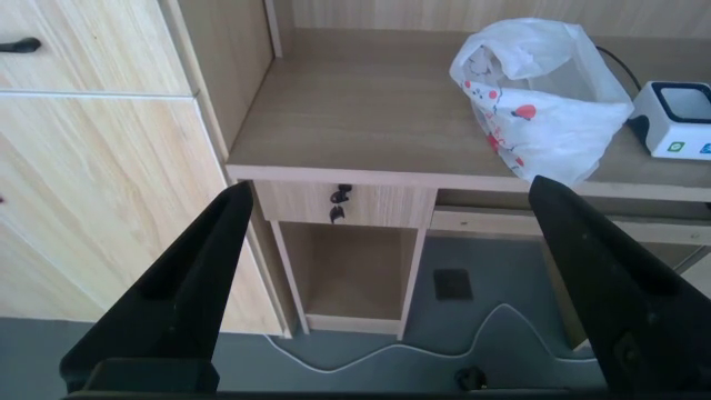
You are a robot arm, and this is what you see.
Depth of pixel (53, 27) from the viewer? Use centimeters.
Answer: 36.5 centimeters
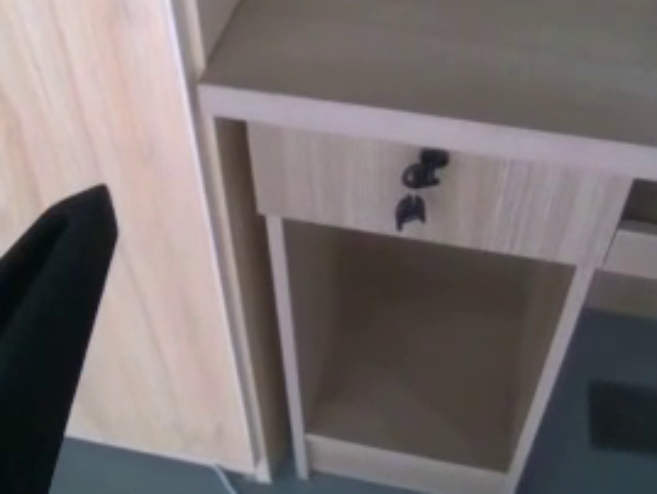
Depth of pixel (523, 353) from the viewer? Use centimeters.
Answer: 89.4 centimeters
